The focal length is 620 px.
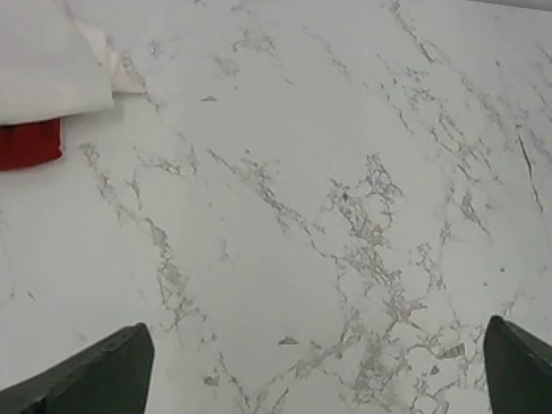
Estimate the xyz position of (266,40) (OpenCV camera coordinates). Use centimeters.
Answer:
(-0.8, -15.6, 60.1)

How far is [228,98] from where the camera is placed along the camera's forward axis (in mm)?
556

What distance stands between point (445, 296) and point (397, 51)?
0.27 meters

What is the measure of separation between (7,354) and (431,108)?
41.5cm

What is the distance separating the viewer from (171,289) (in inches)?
17.82

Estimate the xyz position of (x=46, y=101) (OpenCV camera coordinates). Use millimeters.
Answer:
(-164, -74, 465)

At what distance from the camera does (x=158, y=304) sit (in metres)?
0.45

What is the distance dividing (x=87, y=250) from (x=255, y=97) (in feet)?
0.66

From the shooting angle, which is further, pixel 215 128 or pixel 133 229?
pixel 215 128

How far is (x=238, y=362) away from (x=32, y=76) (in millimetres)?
251

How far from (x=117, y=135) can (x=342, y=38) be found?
0.24 meters

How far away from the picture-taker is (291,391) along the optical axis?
42.5 cm

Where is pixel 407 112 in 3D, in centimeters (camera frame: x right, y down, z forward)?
(12.3, -8.7, 58.1)

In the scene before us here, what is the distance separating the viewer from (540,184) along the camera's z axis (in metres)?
0.56

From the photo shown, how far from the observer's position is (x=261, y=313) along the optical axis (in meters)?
0.45

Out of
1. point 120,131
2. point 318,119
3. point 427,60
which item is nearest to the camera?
point 120,131

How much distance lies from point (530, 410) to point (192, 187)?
0.41 metres

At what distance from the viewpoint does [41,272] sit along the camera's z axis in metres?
0.45

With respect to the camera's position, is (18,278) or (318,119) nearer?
(18,278)

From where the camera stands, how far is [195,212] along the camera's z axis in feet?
1.61

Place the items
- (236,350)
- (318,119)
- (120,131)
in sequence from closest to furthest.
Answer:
1. (236,350)
2. (120,131)
3. (318,119)

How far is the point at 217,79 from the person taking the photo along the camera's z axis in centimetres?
56.6

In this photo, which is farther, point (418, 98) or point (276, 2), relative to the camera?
point (276, 2)
